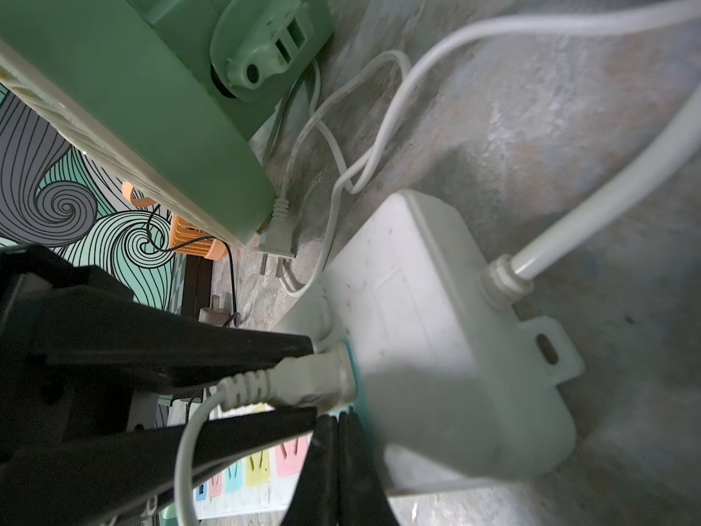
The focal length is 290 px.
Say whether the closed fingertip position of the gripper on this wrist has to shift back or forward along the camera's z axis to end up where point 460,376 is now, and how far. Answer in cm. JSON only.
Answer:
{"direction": "back", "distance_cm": 2.0}

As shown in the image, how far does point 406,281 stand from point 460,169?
0.178ft

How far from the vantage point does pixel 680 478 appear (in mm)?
69

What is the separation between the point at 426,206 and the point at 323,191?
0.122 metres

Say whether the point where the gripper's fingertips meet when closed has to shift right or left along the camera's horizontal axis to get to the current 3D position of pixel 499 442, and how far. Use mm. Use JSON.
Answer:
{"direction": "right", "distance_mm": 38}

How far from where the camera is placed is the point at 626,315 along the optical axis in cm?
7.8

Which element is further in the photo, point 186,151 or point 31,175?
point 31,175

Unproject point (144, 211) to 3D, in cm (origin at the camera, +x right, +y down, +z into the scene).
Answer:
(-46.0, -10.8, 62.6)

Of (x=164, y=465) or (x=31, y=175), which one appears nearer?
(x=164, y=465)

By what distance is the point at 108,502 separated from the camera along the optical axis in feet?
0.264

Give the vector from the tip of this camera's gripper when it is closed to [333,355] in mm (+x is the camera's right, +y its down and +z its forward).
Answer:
(-1, -17, 17)

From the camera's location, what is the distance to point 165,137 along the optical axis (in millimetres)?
135

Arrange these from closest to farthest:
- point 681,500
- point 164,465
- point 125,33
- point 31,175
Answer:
point 681,500 → point 164,465 → point 125,33 → point 31,175

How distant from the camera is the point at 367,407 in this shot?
100 millimetres

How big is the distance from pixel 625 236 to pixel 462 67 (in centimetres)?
8.5

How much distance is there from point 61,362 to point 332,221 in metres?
0.136

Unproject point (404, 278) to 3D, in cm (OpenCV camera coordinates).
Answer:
(1.6, 0.5, 9.2)

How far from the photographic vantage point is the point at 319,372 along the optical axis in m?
0.107

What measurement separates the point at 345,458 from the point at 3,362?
0.103 meters

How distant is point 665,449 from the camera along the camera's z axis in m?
0.071

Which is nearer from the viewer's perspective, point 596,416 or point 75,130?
point 596,416

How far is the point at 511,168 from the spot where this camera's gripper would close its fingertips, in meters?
0.099

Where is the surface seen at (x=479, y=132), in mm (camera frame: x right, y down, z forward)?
(48, -46, 114)

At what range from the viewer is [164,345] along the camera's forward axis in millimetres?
103

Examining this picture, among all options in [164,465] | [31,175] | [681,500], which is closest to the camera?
[681,500]

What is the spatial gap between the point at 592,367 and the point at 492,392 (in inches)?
1.28

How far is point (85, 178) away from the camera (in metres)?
0.561
